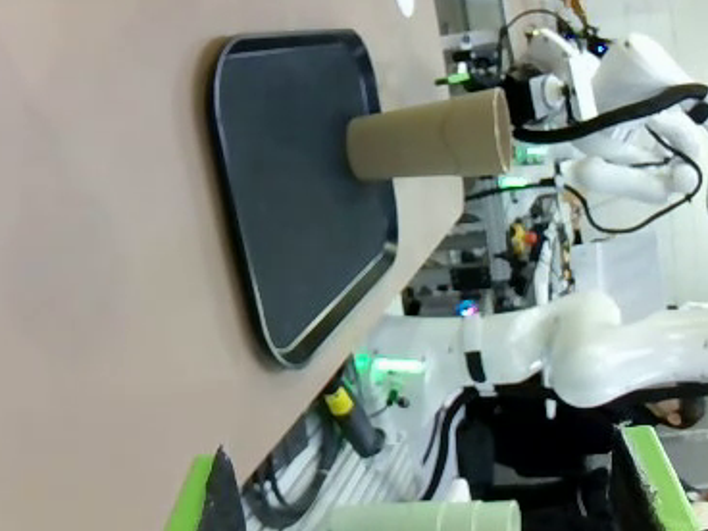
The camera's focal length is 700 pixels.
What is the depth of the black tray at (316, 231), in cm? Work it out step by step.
Actual size ≈ 26.2 cm
Edge pixels: (281, 36), (330, 332)
Size in pixels = √((330 - 281)² + (332 - 36)²) = 300 px
Distance from the camera = focal length × actual size / size in pixels = 700 × 26.2 / 300 = 61.1 cm
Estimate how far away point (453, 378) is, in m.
1.068
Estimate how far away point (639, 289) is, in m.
2.506
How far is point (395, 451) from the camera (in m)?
1.150
